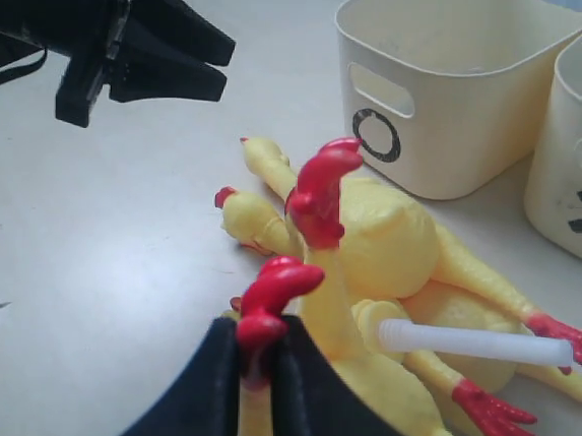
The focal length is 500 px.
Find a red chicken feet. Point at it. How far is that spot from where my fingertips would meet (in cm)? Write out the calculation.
Where the fingertips would meet: pixel (252, 352), depth ≈ 12.0 cm
Red chicken feet: pixel (497, 418), depth ≈ 26.2 cm
Forward = object depth − fingertip depth = 26.2 − 12.0 = 14.2 cm
Right of the fingertips ≈ 12.6 cm
Down from the fingertips ≈ 7.1 cm
Total distance = √(forward² + right² + down²) = √(14.2² + 12.6² + 7.1²) = 20.3 cm
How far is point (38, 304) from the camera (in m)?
0.467
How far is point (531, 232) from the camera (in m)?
0.447
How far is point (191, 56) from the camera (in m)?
0.370
